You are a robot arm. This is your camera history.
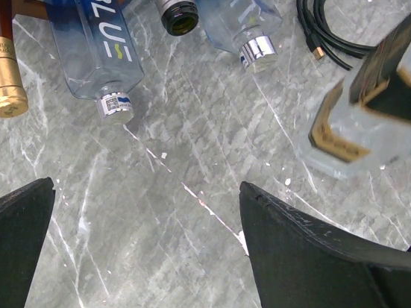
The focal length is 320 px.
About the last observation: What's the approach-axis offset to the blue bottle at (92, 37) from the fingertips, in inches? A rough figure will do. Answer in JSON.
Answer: {"value_in": 8}
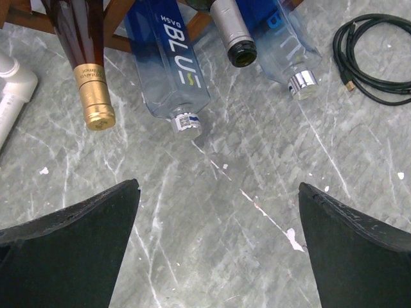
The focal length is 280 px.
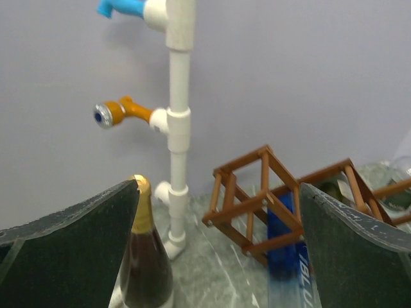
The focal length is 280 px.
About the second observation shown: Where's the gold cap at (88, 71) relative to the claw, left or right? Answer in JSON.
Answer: {"value": "left"}
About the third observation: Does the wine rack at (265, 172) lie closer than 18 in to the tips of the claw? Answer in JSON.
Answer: {"value": true}
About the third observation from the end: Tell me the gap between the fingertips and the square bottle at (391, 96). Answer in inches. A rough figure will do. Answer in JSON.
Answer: {"value_in": 6}
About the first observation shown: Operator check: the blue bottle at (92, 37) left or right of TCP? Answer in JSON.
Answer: {"value": "left"}
